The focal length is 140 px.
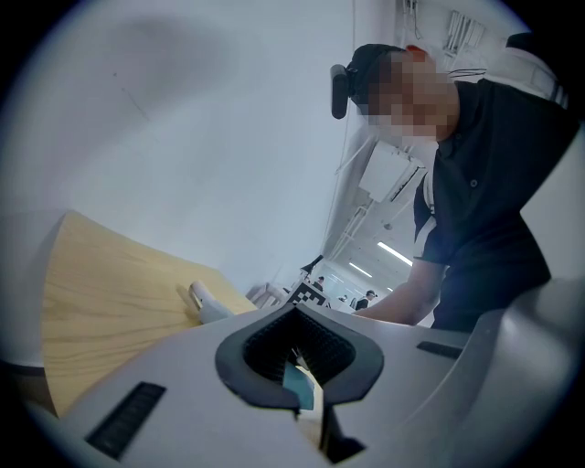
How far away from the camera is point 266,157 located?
0.532 metres

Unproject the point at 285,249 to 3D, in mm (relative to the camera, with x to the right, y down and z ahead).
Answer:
(-72, 154, 1385)

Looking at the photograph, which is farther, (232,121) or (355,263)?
(355,263)

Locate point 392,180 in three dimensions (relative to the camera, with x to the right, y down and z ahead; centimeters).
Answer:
(151.0, -81.0, 174.7)

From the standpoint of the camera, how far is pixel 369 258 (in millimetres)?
5877

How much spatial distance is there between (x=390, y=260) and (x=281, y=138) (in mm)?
6283

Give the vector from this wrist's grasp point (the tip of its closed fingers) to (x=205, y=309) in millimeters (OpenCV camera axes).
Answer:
(-186, 101, 123)

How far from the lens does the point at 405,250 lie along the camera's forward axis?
3.801 metres

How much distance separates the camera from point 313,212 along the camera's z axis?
1489 mm

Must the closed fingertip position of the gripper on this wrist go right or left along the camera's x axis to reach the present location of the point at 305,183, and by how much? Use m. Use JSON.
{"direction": "right", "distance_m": 0.086}

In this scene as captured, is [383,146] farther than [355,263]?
No

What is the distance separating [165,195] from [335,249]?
5.483 meters

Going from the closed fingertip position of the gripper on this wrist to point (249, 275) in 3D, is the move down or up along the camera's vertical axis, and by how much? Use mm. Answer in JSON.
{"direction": "down", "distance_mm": 265}

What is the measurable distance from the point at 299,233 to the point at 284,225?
17.93 inches

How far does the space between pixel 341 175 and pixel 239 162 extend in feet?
5.123

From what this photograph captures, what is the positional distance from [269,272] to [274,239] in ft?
1.556

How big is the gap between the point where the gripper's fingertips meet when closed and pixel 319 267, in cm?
648.6

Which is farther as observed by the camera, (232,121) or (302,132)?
(302,132)

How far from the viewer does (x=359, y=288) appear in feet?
19.209

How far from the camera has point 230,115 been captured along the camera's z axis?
30.8 cm

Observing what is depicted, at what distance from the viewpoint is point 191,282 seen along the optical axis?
1.168 ft

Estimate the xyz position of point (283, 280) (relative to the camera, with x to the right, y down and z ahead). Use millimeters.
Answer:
(-143, 743, 2143)

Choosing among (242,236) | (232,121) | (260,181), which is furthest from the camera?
(242,236)

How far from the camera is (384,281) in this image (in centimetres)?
586.5

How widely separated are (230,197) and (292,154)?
38.9 centimetres

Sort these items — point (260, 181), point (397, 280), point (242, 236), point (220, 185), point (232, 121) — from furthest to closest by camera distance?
1. point (397, 280)
2. point (242, 236)
3. point (260, 181)
4. point (220, 185)
5. point (232, 121)

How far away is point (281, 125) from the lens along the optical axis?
1.591 ft
